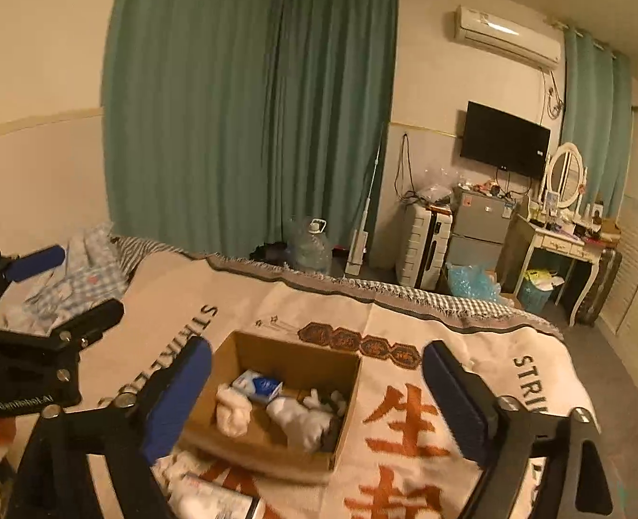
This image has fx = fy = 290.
> what is distance of the spot at (164,176) to the camera
Give it in m. Leave out the unit.
1.16
> Has the spot at (143,346) got more than 0.7 metres of space between it and the camera? Answer yes or no.
no
> How much more distant than the spot at (155,229) is the spot at (486,110)? Give it in m. Leave out the unit.
0.45
> distance camera the spot at (304,143)
Give it in m. Leave out the unit.
2.15
> Estimate how far from the lens the spot at (279,73) is. Give it in m. Leave out the unit.
1.90
> The spot at (403,124) — depth? Give it in m. Leave out the unit.
1.91
> Calculate the distance from the spot at (279,73) to the spot at (403,124). Give it in m. Leave out the unit.
1.02
